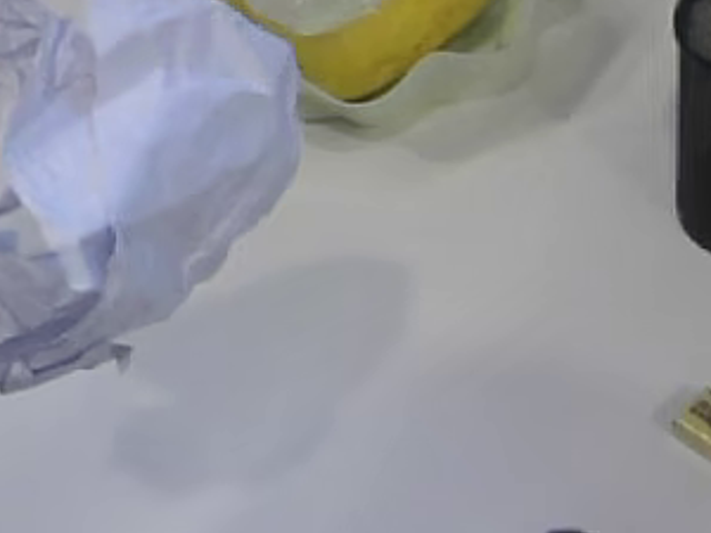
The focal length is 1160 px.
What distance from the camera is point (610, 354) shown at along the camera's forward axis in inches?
20.01

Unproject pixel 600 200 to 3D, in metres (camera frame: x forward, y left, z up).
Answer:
(0.573, -0.117, 0.031)

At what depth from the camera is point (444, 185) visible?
23.78 inches

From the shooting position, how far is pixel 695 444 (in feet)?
1.52

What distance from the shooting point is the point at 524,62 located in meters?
0.65

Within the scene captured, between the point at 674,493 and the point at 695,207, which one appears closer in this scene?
the point at 674,493

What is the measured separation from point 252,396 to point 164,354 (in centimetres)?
5.6

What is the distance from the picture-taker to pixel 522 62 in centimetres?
64.4

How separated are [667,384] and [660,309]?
0.04 m

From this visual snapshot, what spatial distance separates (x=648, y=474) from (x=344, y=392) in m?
0.13

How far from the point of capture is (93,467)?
0.52m

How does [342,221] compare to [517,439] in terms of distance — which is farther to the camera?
[342,221]

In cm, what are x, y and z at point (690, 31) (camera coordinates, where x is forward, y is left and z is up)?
(49.1, -13.4, 9.4)

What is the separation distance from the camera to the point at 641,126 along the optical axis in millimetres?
604

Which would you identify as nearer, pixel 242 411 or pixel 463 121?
pixel 242 411

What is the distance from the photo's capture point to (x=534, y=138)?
614 millimetres

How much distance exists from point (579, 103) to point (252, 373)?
0.23 metres

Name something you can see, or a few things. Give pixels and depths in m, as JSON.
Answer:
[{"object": "curved yellow banana", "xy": [413, 5], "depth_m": 0.651}]
